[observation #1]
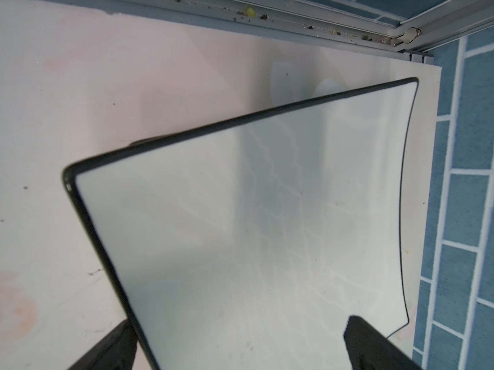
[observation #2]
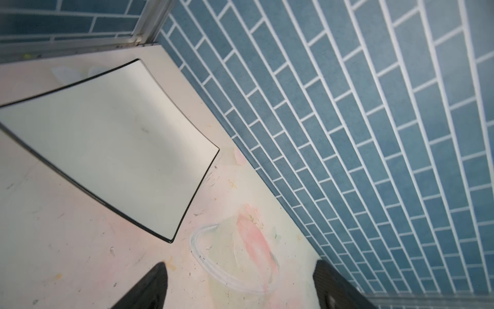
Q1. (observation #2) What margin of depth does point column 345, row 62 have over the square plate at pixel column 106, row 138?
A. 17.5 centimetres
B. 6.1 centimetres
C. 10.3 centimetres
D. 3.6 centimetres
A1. C. 10.3 centimetres

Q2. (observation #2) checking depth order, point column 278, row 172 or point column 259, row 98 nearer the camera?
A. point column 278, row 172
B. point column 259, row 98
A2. B. point column 259, row 98

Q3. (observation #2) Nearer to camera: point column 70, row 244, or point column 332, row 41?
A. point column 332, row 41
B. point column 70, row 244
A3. B. point column 70, row 244

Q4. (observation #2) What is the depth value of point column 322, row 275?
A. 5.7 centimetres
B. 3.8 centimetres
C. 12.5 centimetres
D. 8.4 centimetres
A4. D. 8.4 centimetres

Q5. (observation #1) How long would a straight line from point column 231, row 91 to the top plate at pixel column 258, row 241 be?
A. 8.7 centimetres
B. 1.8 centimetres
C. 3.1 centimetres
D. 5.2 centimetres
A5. A. 8.7 centimetres

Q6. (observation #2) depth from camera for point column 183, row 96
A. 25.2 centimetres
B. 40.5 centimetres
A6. B. 40.5 centimetres

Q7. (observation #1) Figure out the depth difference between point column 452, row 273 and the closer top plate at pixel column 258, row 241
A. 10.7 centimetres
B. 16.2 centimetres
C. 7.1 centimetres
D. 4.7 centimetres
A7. B. 16.2 centimetres

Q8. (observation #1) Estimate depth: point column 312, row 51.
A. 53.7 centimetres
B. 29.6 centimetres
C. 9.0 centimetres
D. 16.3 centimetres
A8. D. 16.3 centimetres

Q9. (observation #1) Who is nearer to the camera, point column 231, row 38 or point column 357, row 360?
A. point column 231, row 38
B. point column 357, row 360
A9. B. point column 357, row 360

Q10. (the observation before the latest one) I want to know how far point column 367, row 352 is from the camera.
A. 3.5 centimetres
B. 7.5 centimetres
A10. B. 7.5 centimetres

